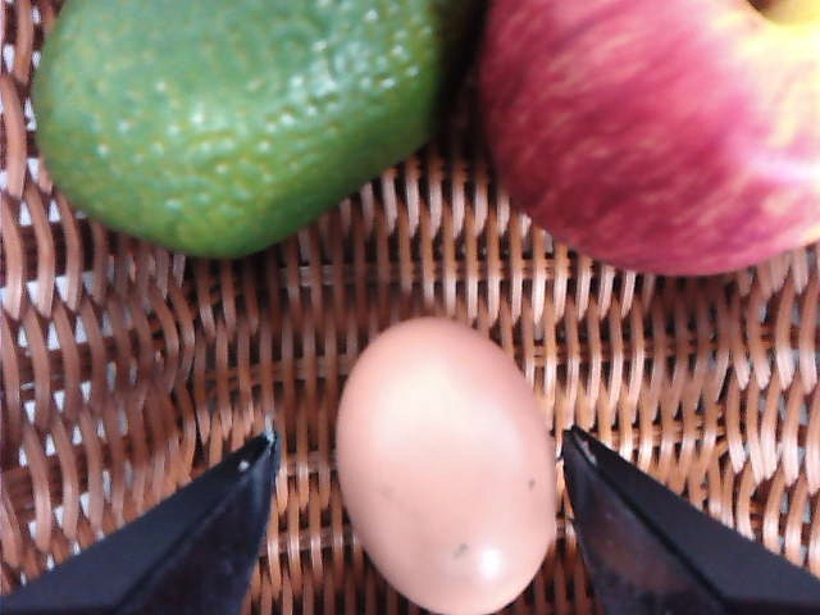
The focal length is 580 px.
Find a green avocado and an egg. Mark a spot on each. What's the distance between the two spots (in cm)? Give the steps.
Green avocado: pixel (245, 108), depth ≈ 8.5 cm
Egg: pixel (447, 465), depth ≈ 10.5 cm
Offset across the image ≈ 6.5 cm
Depth offset = 10.5 − 8.5 = 2.0 cm
Total distance = √(offset across the image² + depth offset²) = √(6.5² + 2.0²) = 6.8 cm
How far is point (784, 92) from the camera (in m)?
0.069
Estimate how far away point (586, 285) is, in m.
0.141
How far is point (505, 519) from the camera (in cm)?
10.6
